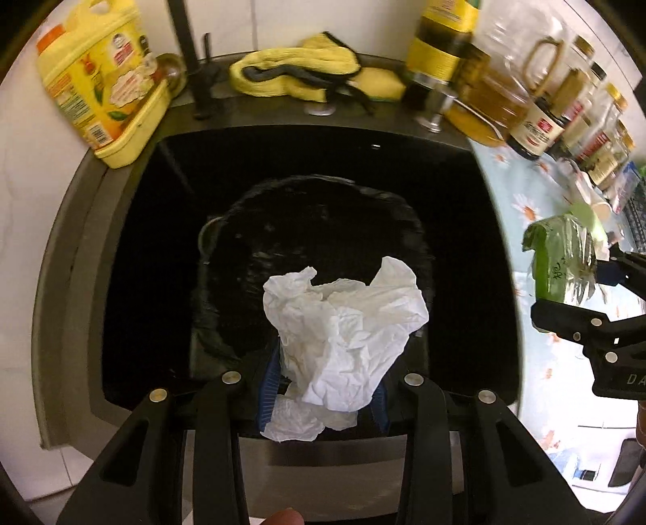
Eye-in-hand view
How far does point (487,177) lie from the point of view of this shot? 9.5 inches
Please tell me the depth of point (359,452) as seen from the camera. 5.9 inches
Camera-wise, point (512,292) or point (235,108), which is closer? point (512,292)
